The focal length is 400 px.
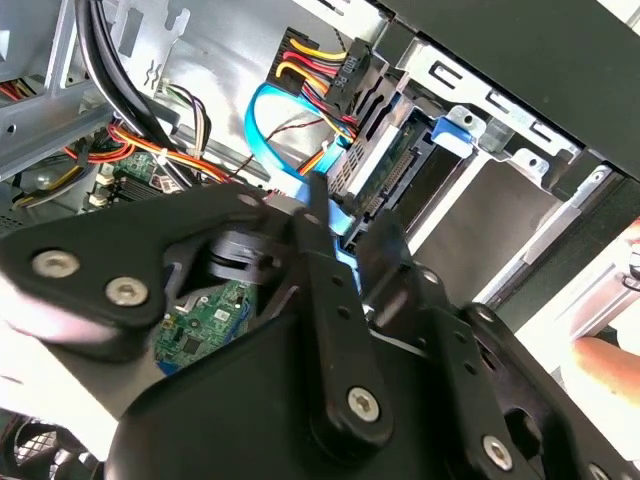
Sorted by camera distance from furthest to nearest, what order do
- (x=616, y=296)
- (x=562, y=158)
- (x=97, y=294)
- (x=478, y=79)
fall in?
(x=616, y=296)
(x=562, y=158)
(x=478, y=79)
(x=97, y=294)

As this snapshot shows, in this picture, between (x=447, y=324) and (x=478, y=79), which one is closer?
(x=447, y=324)

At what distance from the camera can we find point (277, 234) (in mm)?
112

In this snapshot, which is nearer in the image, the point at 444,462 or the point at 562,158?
the point at 444,462

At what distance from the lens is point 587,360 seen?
0.411 m

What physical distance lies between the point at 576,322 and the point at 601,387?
0.218 feet

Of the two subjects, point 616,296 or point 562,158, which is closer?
point 562,158

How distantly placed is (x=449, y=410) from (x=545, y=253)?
129mm

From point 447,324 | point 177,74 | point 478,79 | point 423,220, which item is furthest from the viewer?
point 177,74

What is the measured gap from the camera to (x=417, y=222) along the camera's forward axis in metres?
0.187

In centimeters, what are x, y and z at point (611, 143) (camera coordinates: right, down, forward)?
(11.0, -3.6, 14.7)

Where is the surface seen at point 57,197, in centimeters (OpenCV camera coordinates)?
(-22.4, -3.4, 33.5)

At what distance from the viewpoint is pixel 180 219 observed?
0.294ft

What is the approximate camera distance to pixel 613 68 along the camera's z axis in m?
0.135

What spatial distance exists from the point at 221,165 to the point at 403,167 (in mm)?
196

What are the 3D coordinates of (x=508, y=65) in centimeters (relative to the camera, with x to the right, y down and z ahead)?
(6.5, -5.9, 13.4)

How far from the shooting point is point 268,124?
315mm

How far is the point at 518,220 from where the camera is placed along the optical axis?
0.666ft

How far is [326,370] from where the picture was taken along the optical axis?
6.7 centimetres

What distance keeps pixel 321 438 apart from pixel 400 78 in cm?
18.7

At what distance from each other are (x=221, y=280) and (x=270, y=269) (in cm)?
1.4

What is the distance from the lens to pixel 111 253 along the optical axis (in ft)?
0.236

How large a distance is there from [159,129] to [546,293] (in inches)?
8.63
